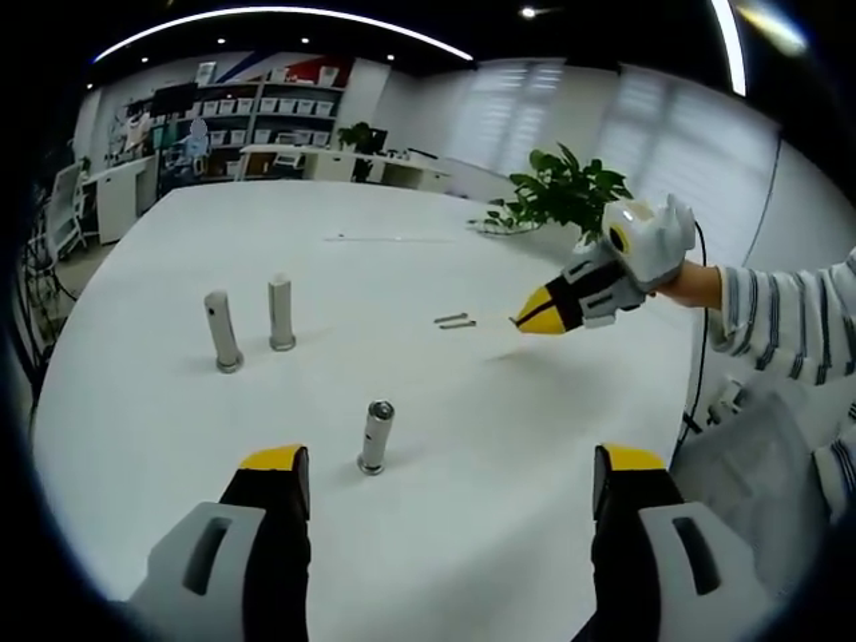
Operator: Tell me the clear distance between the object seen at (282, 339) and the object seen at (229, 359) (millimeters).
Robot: 29 mm
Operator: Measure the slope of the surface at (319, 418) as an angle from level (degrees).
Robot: 0°
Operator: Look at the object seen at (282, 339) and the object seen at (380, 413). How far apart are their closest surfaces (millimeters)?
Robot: 120 mm
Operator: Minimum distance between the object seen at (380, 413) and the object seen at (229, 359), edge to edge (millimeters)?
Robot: 127 mm
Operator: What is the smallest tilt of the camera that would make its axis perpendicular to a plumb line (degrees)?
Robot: 33°
